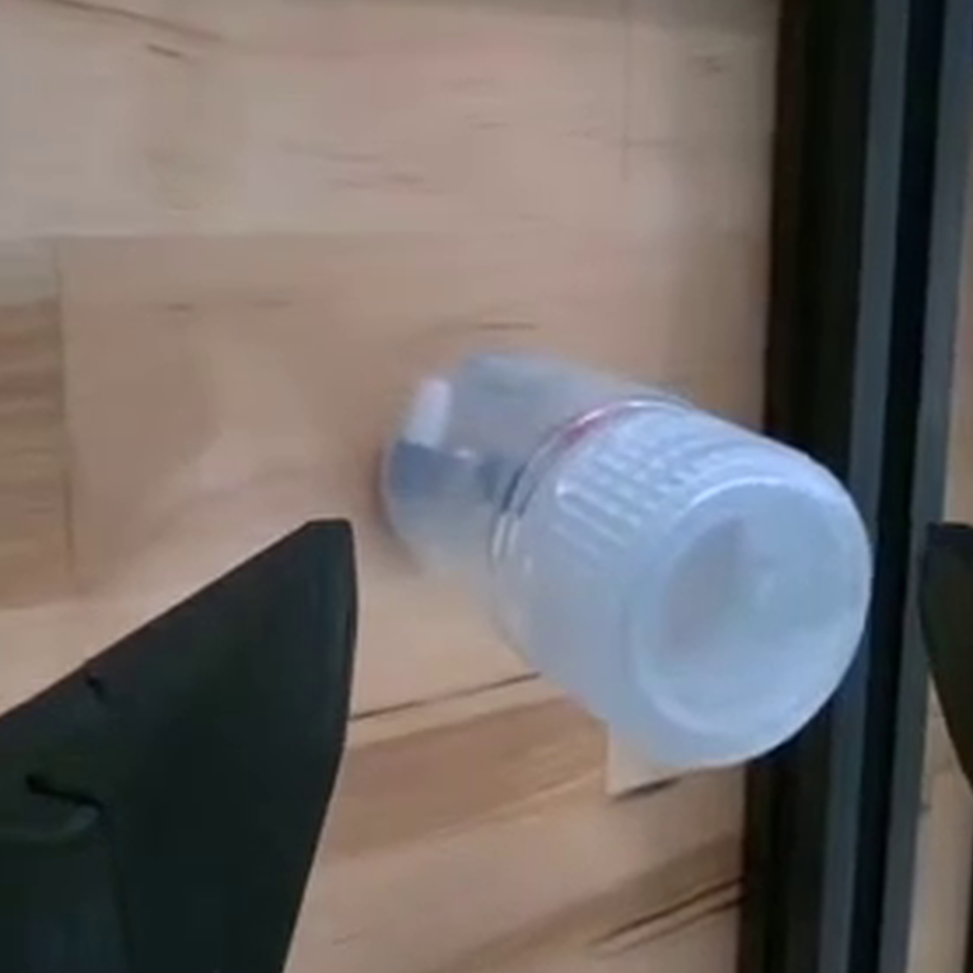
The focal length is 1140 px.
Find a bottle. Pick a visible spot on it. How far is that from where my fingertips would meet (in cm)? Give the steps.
Where the fingertips would meet: pixel (657, 564), depth ≈ 10.9 cm
Bottle: pixel (649, 537), depth ≈ 10.1 cm
Ahead = object depth - fingertip depth = 10.1 - 10.9 = -0.8 cm
Right of the fingertips ≈ -0.1 cm
Down from the fingertips ≈ -0.4 cm
Distance = √(ahead² + right² + down²) = √((-0.8)² + (-0.1)² + (-0.4)²) = 0.9 cm
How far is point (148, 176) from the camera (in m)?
0.131
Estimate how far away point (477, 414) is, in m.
0.138
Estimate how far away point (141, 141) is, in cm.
13.0
